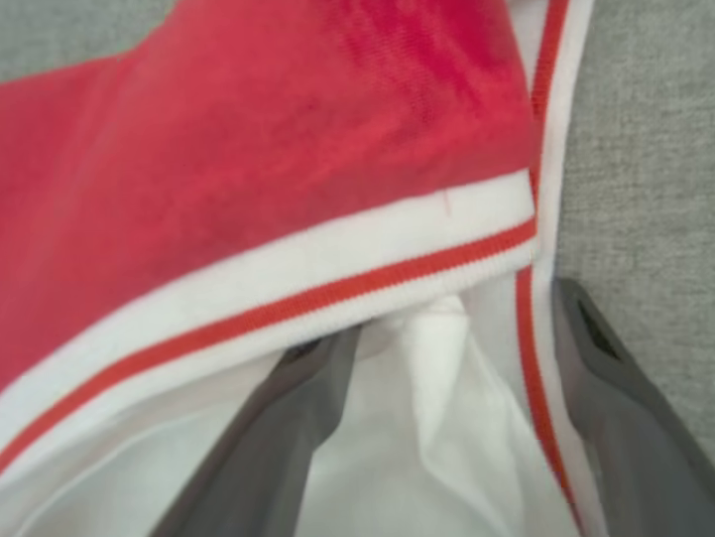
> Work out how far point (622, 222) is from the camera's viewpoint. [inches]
That's 3.2 in.
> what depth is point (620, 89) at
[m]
It's 0.081 m away.
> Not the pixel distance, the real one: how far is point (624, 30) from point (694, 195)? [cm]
Straight line: 3.3 cm.
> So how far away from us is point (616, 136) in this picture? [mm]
The camera is 81 mm from point (616, 136).
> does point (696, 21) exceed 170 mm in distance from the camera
no
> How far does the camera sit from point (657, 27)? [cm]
It's about 7.9 cm away.
